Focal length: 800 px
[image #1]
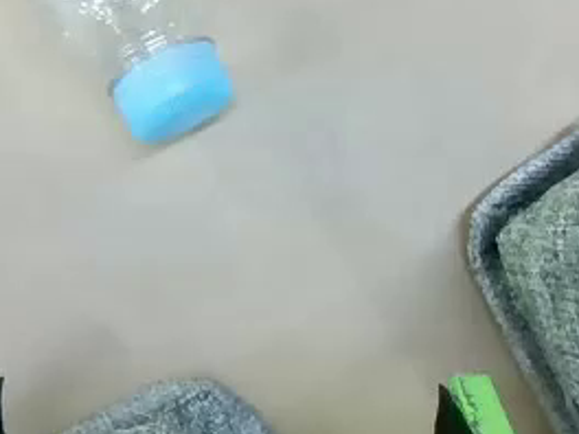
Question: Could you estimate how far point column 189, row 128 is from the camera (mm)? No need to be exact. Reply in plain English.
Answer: Roughly 225 mm from the viewpoint.

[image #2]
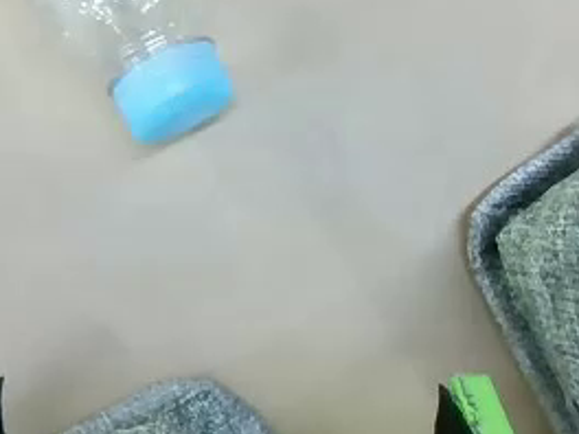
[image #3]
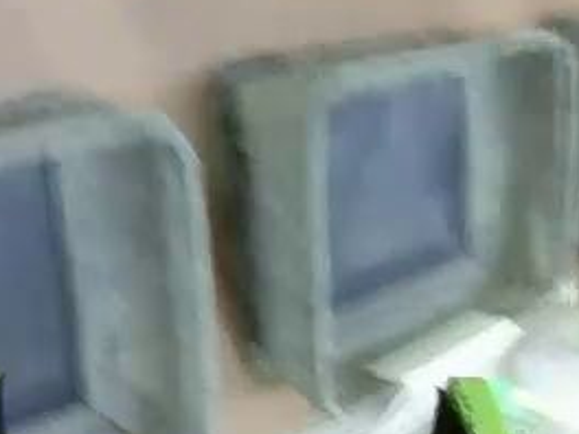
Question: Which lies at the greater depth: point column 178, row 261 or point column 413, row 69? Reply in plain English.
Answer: My answer is point column 413, row 69.

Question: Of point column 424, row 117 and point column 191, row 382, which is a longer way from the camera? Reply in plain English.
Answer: It would be point column 424, row 117.

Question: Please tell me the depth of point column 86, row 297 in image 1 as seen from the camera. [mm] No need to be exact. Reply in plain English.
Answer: About 240 mm from the camera.

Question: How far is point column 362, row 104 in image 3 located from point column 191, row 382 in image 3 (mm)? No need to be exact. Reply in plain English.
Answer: Looks like 260 mm.

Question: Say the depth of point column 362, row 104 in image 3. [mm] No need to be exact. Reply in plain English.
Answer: 589 mm from the camera.

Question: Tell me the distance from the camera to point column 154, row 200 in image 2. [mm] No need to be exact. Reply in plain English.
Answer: Looks like 241 mm.

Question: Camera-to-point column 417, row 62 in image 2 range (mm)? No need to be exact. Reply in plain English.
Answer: Looks like 244 mm.

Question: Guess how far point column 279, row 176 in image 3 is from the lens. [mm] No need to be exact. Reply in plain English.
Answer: It's roughly 463 mm from the lens.

